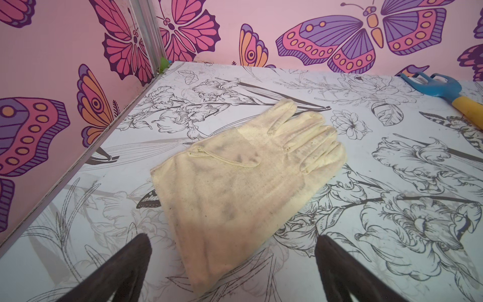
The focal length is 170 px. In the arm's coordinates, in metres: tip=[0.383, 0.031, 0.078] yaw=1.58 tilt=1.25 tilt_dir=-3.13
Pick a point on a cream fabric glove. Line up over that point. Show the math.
Cream fabric glove: at (232, 187)
Where the gripper would land: (234, 270)
Error right in the image ≈ -0.002 m
Error up in the image ≈ 0.072 m
Image right, in the arm's axes = (cos(yaw), sin(yaw)) = (cos(1.58), sin(1.58)) = (-0.009, 1.000)
Image up, in the arm's axes = (-sin(yaw), cos(yaw)) = (-1.000, -0.009)
Move = error right * image right + error up * image up = -0.002 * (-0.009, 1.000) + 0.072 * (-1.000, -0.009) = (-0.072, -0.003) m
Goal = tip + move = (0.383, 0.031) + (-0.072, -0.003) = (0.311, 0.028) m
Length of the move = sqrt((-0.072)^2 + (-0.003)^2) = 0.072 m
Already lined up (within 0.02 m)? 0.072 >= 0.02, so no
